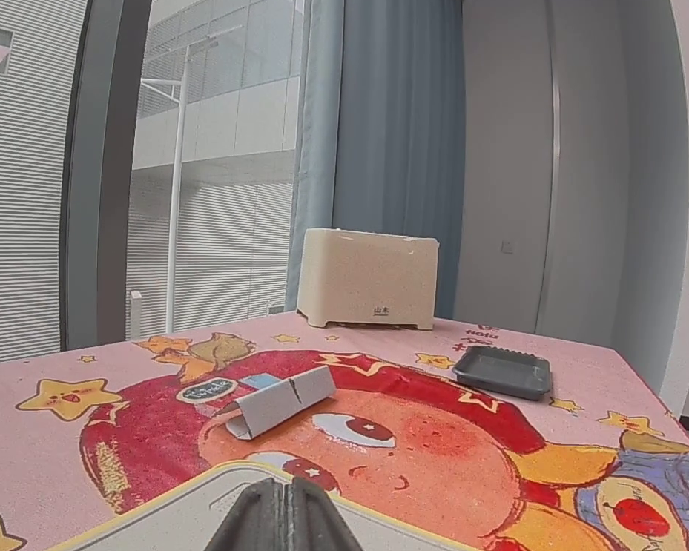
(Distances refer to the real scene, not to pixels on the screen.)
point (375,317) / point (360,132) distance:
68.5 centimeters.
point (375,317) vs point (572,51) nearer camera:
Point (375,317).
point (290,445) distance from point (442,182):
213.1 centimeters.
closer to viewer point (314,93) vs point (207,393):
Point (207,393).
